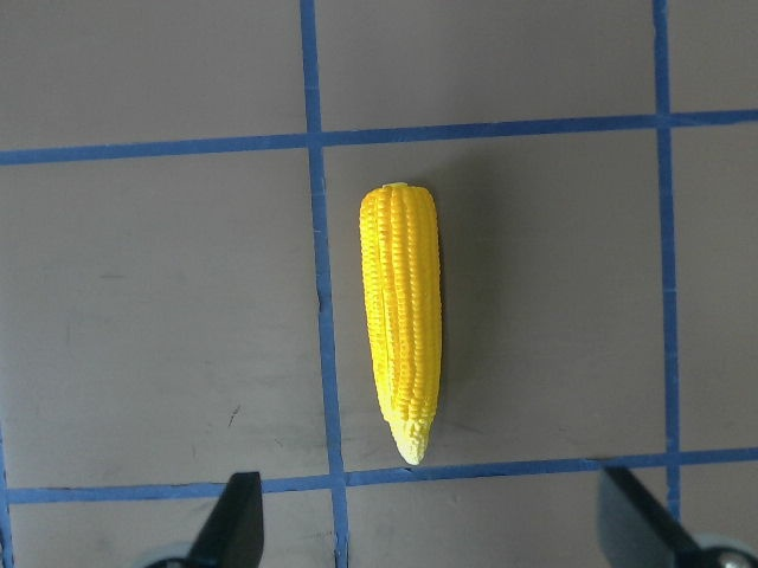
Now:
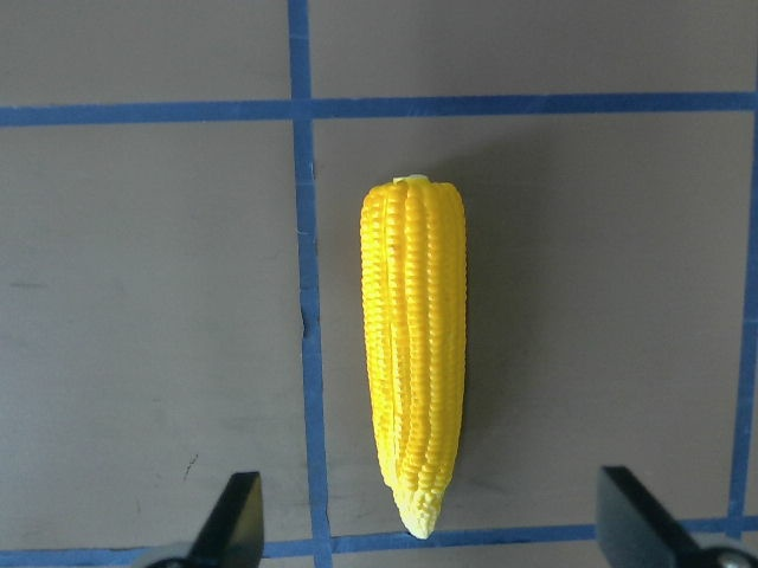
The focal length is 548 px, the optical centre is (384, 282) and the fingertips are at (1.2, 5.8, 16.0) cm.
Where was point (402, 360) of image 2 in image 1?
[392, 317]
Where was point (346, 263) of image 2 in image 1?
[350, 252]
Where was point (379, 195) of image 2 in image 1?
[372, 197]
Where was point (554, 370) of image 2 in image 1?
[515, 333]
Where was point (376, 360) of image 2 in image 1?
[373, 319]
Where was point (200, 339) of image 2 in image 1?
[241, 314]
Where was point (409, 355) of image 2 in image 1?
[397, 313]
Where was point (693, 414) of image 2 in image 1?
[630, 367]
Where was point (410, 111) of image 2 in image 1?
[394, 138]
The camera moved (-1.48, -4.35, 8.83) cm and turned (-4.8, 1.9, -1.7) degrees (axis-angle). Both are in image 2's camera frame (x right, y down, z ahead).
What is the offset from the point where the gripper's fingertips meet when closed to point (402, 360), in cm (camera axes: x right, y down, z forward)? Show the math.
In image 1: (392, 317)
Lens distortion: small
Corrected for the turn = (392, 317) rotated by (4.8, -1.9, 1.7) degrees = (373, 271)
Parallax in y = 271 − 360 = -89 px
Pixels from centre = 271 − 282 = -11 px
Depth = (focal length × move down − pixels from centre × move ahead) / parallax = (548 × (-4.35) − (-11) × 8.83) / (-89) = (-2383.8 − (-97.13)) / (-89) = -2286.67 / (-89) = 25.7 cm
Right of the camera = (x − centre x) × depth / focal length = (402 − 384) × 25.7 / 548 = 0.8 cm
Down from the camera = (y − centre y) × depth / focal length = (360 − 282) × 25.7 / 548 = 3.7 cm
From the fingertips = (right, down, depth) − fingertips = (0.8, 3.7, 25.7) − (1.2, 5.8, 16.0) = (-0.4, -2.1, 9.7) cm
Between the fingers? no
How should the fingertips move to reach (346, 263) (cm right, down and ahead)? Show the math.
In image 1: (350, 252)
Lens distortion: small
Corrected for the turn = (350, 252) rotated by (4.8, -1.9, 1.7) degrees = (333, 204)
Parallax in y = 204 − 263 = -59 px
Pixels from centre = 204 − 282 = -78 px
Depth = (focal length × move down − pixels from centre × move ahead) / parallax = (548 × (-4.35) − (-78) × 8.83) / (-59) = (-2383.8 − (-688.74)) / (-59) = -1695.06 / (-59) = 28.7 cm
Right of the camera = (x − centre x) × depth / focal length = (346 − 384) × 28.7 / 548 = -2.0 cm
Down from the camera = (y − centre y) × depth / focal length = (263 − 282) × 28.7 / 548 = -1.0 cm
From the fingertips = (right, down, depth) − fingertips = (-2.0, -1.0, 28.7) − (1.2, 5.8, 16.0) = (-3.2, -6.8, 12.7) cm
Between the fingers? no
